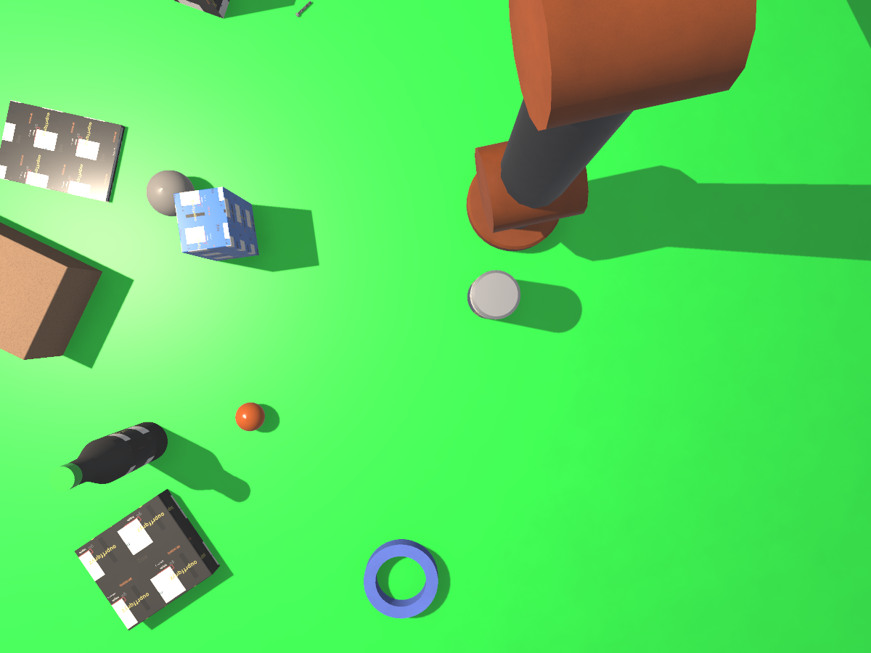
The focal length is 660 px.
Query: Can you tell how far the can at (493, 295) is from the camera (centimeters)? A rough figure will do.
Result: Approximately 88 centimetres
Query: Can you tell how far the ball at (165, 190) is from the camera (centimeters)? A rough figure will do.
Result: Approximately 93 centimetres
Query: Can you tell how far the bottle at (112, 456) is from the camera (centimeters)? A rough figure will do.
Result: Approximately 85 centimetres
